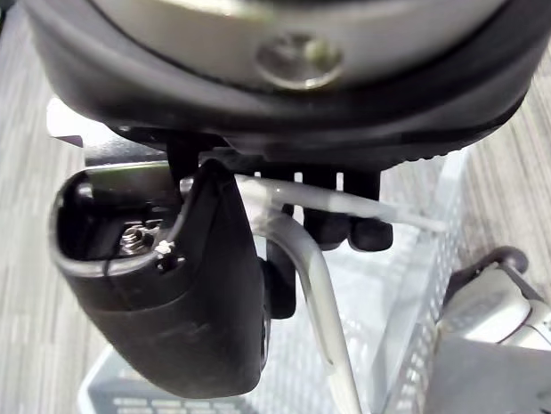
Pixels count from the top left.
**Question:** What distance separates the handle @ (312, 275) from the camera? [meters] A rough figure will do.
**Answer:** About 0.10 m.

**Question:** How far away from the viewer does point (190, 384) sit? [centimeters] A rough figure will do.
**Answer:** I'd estimate 7 cm.

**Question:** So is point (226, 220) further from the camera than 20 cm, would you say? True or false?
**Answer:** False

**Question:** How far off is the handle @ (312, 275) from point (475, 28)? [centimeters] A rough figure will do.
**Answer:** Around 8 cm, point to point.

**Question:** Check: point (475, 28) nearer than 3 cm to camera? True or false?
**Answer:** False

